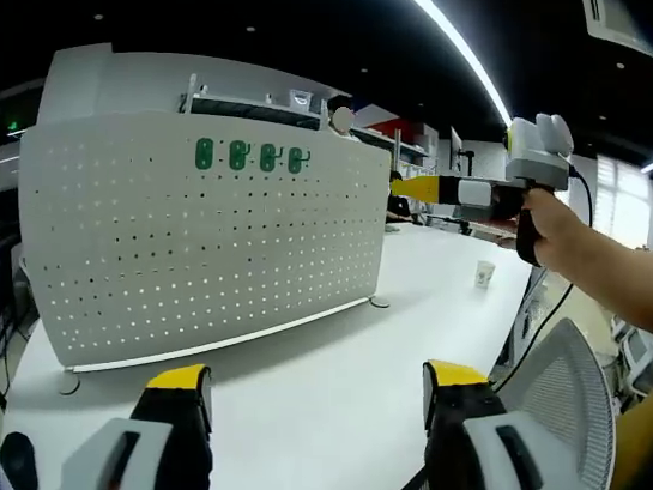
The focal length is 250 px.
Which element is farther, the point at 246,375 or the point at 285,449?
the point at 246,375

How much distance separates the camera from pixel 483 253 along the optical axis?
1255 millimetres

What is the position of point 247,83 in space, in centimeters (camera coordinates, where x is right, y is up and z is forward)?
(-95.0, 200.4, 255.7)

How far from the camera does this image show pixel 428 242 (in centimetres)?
139.9

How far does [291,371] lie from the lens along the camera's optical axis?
354mm

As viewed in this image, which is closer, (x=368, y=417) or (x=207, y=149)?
(x=368, y=417)

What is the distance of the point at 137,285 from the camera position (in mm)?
280

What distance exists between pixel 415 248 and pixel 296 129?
38.95 inches

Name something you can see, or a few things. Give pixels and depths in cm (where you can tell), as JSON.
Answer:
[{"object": "dark mouse", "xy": [17, 479]}, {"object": "white table", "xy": [322, 411], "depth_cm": 28.1}, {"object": "paper cup", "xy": [484, 273], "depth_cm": 74.0}, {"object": "white perforated mounting plate", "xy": [191, 255], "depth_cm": 32.8}]

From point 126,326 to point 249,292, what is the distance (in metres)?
0.217

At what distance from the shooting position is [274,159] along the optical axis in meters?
0.380

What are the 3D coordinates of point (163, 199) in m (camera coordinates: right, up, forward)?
(-0.217, 0.062, 0.284)

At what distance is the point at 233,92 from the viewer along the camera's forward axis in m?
2.477

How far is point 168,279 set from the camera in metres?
0.311

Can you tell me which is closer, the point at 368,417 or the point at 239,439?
the point at 239,439

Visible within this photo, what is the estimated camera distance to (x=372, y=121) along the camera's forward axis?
417.4 centimetres

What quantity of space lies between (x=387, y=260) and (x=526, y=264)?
0.896 metres

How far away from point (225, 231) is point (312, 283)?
20.8 cm
